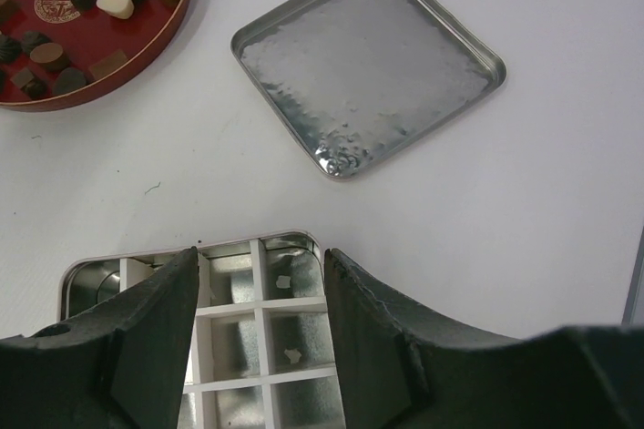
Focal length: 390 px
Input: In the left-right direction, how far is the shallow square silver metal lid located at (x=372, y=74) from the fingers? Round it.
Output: 10cm right to line up with the shallow square silver metal lid located at (x=372, y=74).
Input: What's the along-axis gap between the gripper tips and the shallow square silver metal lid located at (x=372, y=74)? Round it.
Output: Still 24cm.
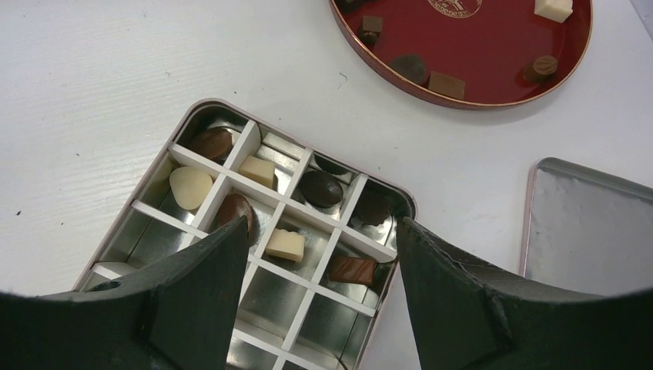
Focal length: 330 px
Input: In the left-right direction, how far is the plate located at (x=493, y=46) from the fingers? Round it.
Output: 18cm right to line up with the plate.
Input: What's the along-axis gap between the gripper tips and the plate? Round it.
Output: Still 26cm.
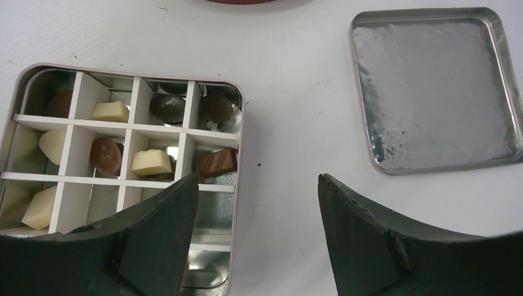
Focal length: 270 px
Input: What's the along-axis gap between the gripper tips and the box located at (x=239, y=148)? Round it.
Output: Still 5cm.
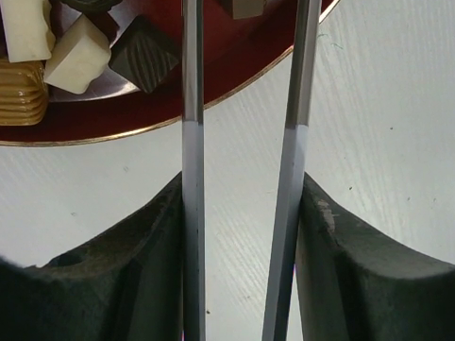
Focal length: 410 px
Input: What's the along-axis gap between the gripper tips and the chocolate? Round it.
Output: Still 5cm.
